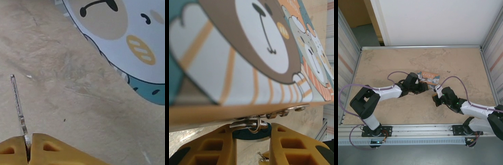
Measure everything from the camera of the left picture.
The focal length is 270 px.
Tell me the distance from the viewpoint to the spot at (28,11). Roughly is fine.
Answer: 17 cm
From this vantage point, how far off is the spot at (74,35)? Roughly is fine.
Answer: 17 cm
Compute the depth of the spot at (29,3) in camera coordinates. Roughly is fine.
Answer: 18 cm
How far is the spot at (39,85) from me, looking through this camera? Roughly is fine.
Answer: 16 cm
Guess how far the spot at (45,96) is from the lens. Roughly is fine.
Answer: 16 cm
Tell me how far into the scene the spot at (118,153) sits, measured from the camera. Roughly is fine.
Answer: 15 cm
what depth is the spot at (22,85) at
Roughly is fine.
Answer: 16 cm
